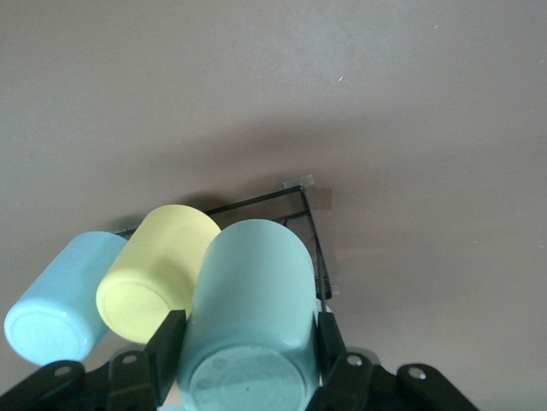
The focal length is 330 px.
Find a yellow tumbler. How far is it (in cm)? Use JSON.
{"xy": [150, 278], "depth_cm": 19.8}
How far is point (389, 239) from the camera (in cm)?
35.2
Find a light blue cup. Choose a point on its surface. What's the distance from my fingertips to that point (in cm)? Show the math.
Where the fingertips would meet: pixel (253, 327), depth ≈ 16.4 cm
Light blue cup: pixel (54, 324), depth ≈ 21.4 cm
Forward = object depth - fingertip depth = 21.4 - 16.4 = 5.0 cm
Right of the fingertips ≈ -13.4 cm
Down from the fingertips ≈ 1.7 cm
Straight-line distance = √(forward² + right² + down²) = √(5.0² + (-13.4)² + 1.7²) = 14.4 cm
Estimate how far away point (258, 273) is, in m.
0.157
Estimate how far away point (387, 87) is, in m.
0.302
